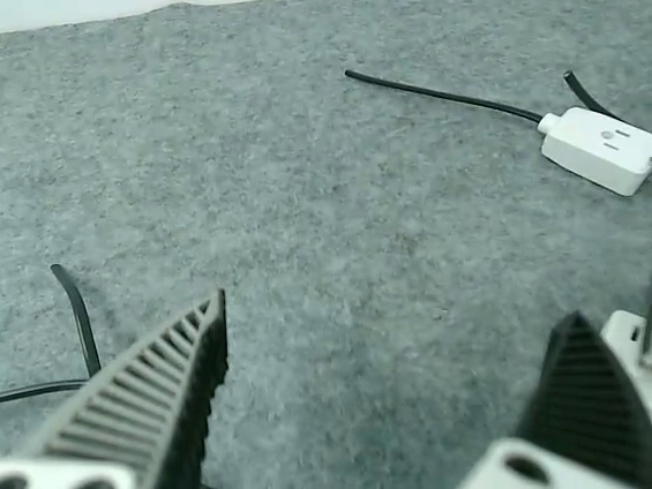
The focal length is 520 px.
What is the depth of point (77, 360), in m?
0.239
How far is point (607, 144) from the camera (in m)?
0.265
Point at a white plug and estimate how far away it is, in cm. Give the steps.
Position in the image: (594, 145)
Endpoints: (583, 176), (608, 116)
Size in the image = sqrt((608 - 583)^2 + (176 - 116)^2) = 65 px
True size ≈ 3.4 cm
Depth = focal length * true size / size in the image = 520 * 3.4 / 65 = 27.2 cm
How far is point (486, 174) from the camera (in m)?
0.286
